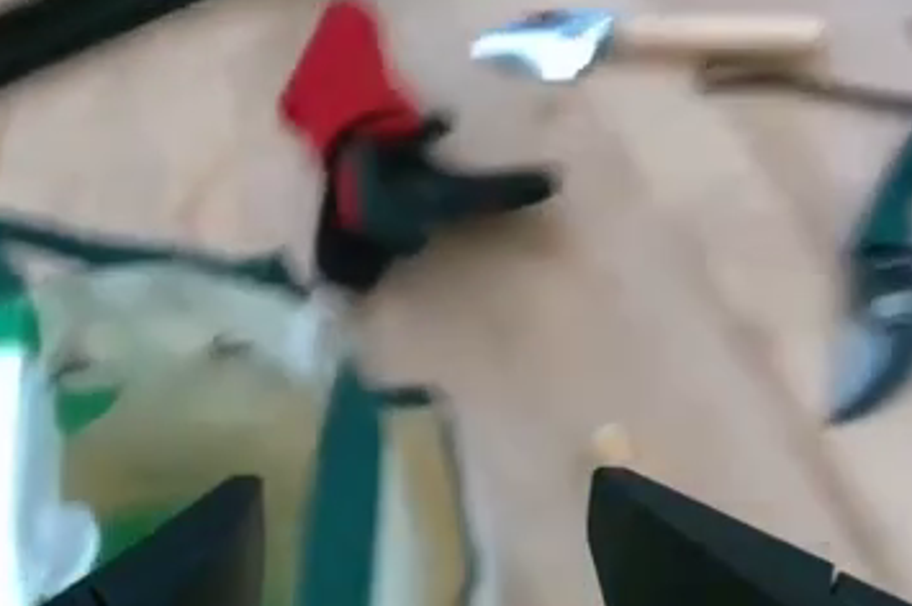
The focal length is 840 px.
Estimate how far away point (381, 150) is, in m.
0.375
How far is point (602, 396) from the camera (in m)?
0.337
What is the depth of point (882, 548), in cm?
27.7
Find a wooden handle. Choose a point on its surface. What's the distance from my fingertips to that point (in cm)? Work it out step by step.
Where the fingertips would meet: pixel (421, 502), depth ≈ 11.0 cm
Wooden handle: pixel (700, 37), depth ≈ 40.2 cm
Ahead = object depth - fingertip depth = 40.2 - 11.0 = 29.2 cm
Right of the fingertips ≈ 16.3 cm
Down from the fingertips ≈ -17.4 cm
Straight-line distance = sqrt(ahead^2 + right^2 + down^2) = sqrt(29.2^2 + 16.3^2 + (-17.4)^2) = 37.7 cm
